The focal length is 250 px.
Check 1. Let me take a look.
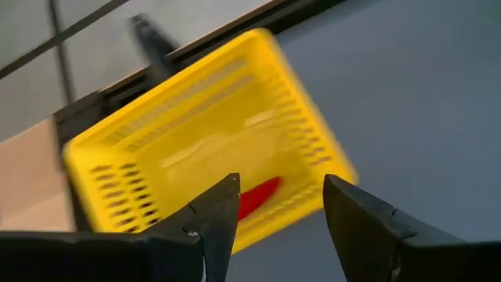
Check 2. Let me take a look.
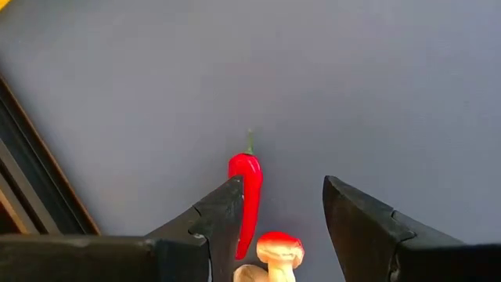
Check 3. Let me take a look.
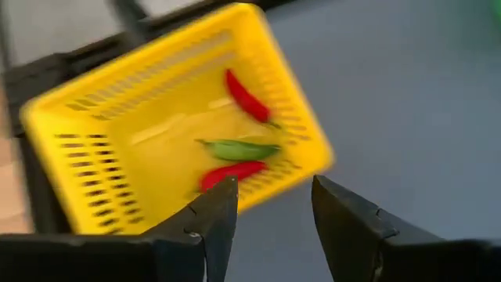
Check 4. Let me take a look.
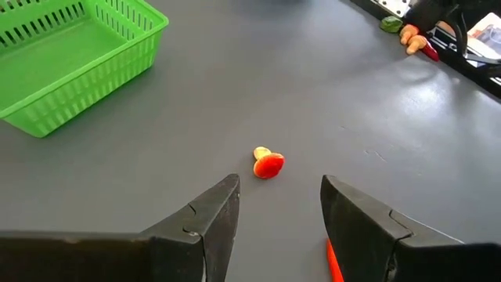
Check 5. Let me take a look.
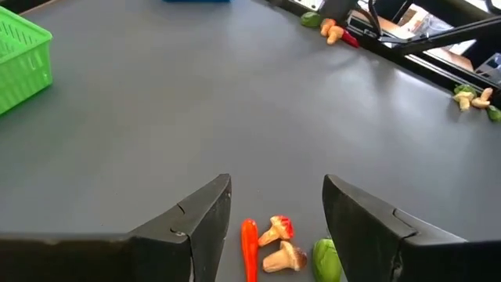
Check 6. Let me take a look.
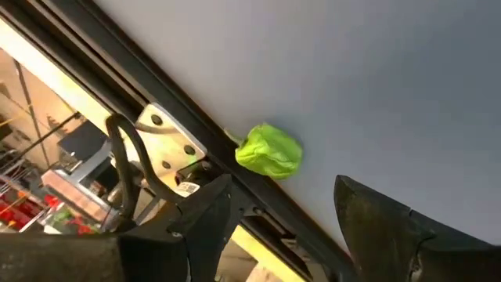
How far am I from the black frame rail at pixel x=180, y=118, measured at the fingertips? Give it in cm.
9.2 centimeters
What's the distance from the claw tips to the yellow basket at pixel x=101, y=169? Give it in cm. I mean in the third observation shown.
14.3 centimeters
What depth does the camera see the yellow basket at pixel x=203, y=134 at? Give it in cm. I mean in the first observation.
21.4 centimeters
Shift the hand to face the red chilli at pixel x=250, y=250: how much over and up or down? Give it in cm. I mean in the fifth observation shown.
Left: 1.3 centimeters, then down: 10.3 centimeters
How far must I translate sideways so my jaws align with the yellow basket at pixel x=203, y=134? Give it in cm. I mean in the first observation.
Left: 5.2 centimeters
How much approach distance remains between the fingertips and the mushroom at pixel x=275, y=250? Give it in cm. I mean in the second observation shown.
0.6 centimeters
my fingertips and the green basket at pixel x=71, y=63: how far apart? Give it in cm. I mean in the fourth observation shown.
24.4 centimeters
